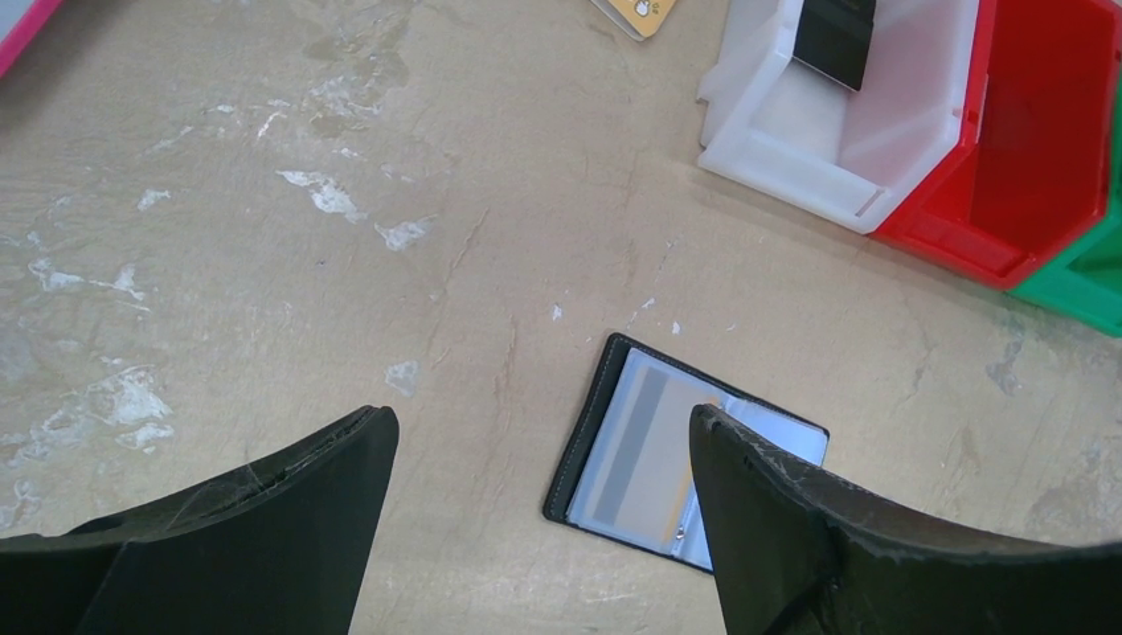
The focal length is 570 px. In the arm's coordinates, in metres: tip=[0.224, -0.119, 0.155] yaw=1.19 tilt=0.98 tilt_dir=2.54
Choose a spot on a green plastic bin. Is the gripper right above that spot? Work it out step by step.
Green plastic bin: pixel (1073, 287)
Where the gripper would land: (461, 404)
Offset right in the image ≈ 0.389 m
Offset up in the image ≈ 0.074 m
Image right, in the arm's axes = (cos(yaw), sin(yaw)) = (cos(1.19), sin(1.19)) = (0.372, 0.928)
Image up, in the arm's axes = (-sin(yaw), cos(yaw)) = (-0.928, 0.372)
Move = offset right × image right + offset up × image up = 0.389 × (0.372, 0.928) + 0.074 × (-0.928, 0.372) = (0.076, 0.389) m
New position = tip + move = (0.224, -0.119) + (0.076, 0.389) = (0.300, 0.270) m
Distance to move = √(0.076² + 0.389²) = 0.396 m
Lined up (within 0.02 m)? 0.396 ≥ 0.02, so no
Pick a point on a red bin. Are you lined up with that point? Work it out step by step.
Red bin: pixel (1011, 201)
Where the gripper would land: (461, 404)
Offset right in the image ≈ 0.357 m
Offset up in the image ≈ 0.133 m
Image right, in the arm's axes = (cos(yaw), sin(yaw)) = (cos(1.19), sin(1.19)) = (0.372, 0.928)
Image up, in the arm's axes = (-sin(yaw), cos(yaw)) = (-0.928, 0.372)
Move = offset right × image right + offset up × image up = 0.357 × (0.372, 0.928) + 0.133 × (-0.928, 0.372) = (0.009, 0.381) m
New position = tip + move = (0.224, -0.119) + (0.009, 0.381) = (0.233, 0.262) m
Distance to move = √(0.009² + 0.381²) = 0.381 m
Lined up (within 0.02 m)? 0.381 ≥ 0.02, so no
